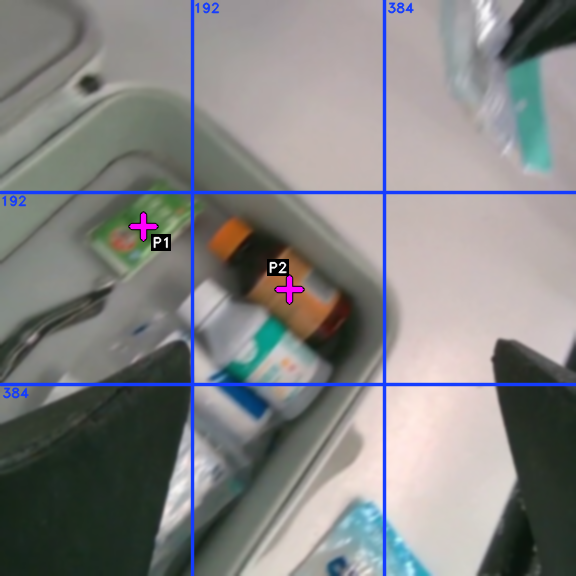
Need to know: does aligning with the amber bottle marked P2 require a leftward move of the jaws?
yes
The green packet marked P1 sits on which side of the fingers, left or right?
left
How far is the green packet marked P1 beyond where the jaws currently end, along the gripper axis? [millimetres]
159
